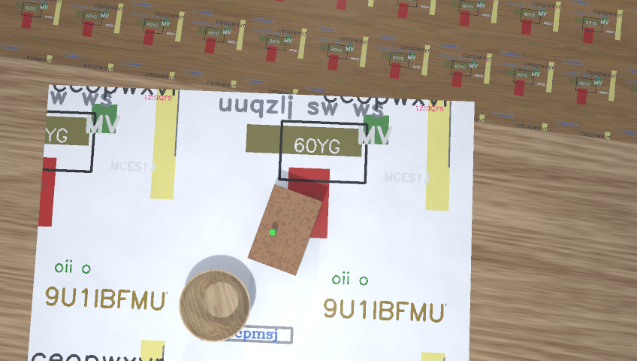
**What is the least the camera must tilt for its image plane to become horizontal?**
4 deg

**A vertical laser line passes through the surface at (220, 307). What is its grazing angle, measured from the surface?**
90 deg

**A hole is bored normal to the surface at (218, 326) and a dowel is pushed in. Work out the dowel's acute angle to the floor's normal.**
59 deg

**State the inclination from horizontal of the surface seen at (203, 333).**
68 deg

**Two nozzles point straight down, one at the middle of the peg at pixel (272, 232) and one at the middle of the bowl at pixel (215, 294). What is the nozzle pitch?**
4 inches

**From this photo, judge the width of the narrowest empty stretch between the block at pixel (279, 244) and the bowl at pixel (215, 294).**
1 inch

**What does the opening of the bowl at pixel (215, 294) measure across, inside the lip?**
3 inches

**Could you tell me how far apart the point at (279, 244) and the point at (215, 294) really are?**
4 inches

